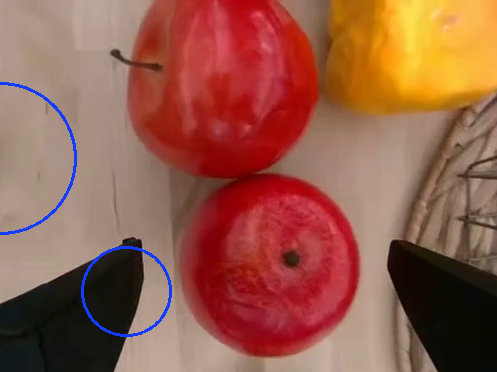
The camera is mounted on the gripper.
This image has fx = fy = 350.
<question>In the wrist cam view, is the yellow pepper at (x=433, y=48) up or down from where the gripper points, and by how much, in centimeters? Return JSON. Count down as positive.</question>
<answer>{"down_cm": -6.2}</answer>
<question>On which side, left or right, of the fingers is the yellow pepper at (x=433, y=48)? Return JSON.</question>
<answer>{"answer": "right"}</answer>
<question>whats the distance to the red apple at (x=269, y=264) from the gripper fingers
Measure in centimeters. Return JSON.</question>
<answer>{"answer_cm": 1.7}</answer>
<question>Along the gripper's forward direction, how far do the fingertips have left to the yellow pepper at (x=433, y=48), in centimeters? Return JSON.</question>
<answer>{"answer_cm": 4.3}</answer>
